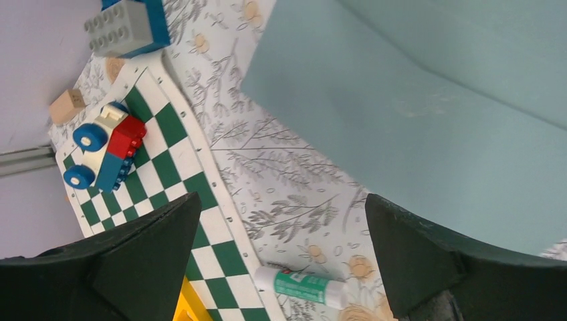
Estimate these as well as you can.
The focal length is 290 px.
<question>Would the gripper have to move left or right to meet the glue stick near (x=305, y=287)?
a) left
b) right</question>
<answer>b</answer>
